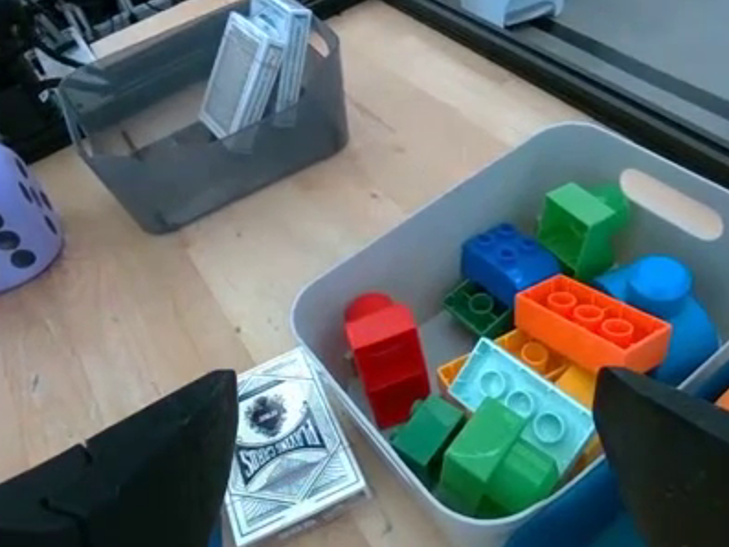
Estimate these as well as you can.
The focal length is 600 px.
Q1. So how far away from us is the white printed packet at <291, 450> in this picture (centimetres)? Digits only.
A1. 29.1

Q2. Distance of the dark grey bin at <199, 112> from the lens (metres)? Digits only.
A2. 0.527

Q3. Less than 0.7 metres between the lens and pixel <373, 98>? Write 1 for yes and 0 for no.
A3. 1

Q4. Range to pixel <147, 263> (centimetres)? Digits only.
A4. 42.5

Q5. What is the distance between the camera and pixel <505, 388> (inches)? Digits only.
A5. 10.5

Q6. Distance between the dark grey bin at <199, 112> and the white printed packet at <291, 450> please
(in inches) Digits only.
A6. 13.7

